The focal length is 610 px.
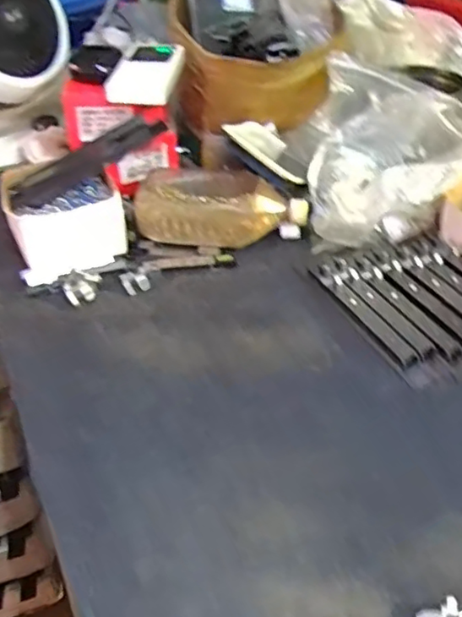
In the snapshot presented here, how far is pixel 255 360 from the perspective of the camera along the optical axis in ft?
1.96

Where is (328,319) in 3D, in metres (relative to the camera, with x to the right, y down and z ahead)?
(0.101, 0.012, 0.640)

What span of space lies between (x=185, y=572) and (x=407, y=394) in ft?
0.85

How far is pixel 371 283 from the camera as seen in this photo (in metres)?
0.67

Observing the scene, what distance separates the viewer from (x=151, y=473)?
484 mm

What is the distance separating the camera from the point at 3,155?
977 millimetres

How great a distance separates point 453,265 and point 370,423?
0.25 m

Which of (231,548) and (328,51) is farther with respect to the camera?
(328,51)

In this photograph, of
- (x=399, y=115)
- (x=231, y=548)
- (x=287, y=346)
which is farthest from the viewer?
(x=399, y=115)

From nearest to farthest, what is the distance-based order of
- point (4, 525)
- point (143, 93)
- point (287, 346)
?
point (287, 346)
point (143, 93)
point (4, 525)

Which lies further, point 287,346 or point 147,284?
point 147,284

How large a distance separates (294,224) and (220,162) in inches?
7.56

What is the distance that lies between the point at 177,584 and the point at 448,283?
1.415 ft

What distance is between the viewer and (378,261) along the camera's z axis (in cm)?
69.8

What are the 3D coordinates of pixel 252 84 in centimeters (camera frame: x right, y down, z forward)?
(2.8, -30.2, 82.8)

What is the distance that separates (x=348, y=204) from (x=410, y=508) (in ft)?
1.08

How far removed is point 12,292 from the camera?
0.70 m

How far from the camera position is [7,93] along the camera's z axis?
91.0cm

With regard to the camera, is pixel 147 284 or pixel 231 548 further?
pixel 147 284

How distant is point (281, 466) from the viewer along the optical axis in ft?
1.64

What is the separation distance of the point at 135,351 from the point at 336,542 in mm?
269

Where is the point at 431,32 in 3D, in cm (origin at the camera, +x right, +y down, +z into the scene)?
(31.6, -43.6, 98.6)

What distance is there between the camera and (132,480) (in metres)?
0.48
